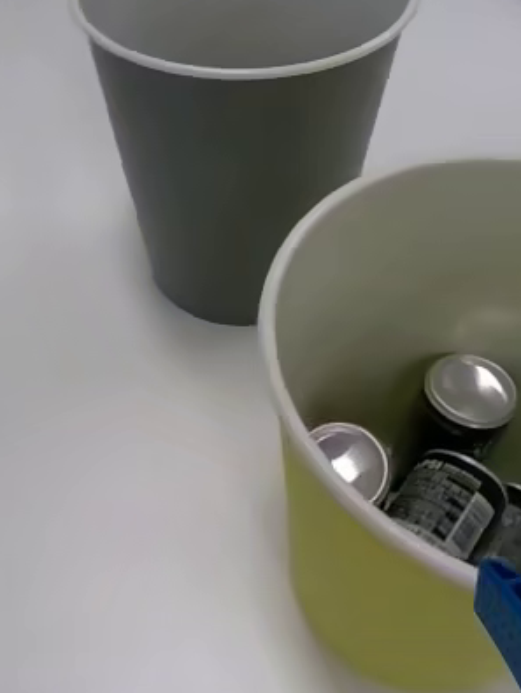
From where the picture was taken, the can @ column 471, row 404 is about 37.9 cm away.
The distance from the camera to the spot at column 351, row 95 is 39.8 cm.
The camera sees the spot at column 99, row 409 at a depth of 49.4 cm.
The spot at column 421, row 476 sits 37.6 cm from the camera.
